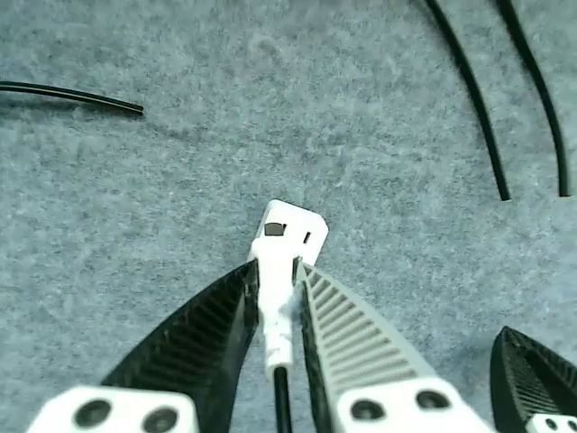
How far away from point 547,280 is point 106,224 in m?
0.242

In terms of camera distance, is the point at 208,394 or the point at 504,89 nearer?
the point at 208,394

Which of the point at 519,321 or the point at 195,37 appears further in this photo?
the point at 519,321

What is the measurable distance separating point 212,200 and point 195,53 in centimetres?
6.9

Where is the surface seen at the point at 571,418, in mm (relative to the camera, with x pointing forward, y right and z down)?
(182, 128, 91)

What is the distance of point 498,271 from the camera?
0.752 feet

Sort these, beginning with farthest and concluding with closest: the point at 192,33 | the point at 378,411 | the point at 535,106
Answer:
the point at 535,106 > the point at 192,33 > the point at 378,411

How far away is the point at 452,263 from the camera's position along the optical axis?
225mm

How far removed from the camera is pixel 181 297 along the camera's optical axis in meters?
0.210

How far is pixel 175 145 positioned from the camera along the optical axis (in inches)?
7.66

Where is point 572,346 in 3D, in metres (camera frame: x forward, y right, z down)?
(0.246, 0.172, 0.079)

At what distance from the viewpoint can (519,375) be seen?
205 mm

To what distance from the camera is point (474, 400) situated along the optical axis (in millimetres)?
245

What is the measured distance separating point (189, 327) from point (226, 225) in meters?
0.110

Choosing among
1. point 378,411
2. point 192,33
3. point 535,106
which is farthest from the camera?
point 535,106

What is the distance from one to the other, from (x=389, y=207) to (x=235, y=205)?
0.262 feet

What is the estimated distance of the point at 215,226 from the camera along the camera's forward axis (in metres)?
0.205

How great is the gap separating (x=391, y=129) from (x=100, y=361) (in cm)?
19.1

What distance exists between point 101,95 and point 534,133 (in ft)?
0.712

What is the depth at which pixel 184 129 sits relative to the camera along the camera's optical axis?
0.194 m

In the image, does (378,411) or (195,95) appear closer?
(378,411)

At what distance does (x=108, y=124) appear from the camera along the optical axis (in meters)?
0.189

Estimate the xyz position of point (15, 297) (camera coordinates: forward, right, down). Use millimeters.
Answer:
(200, -134, 39)
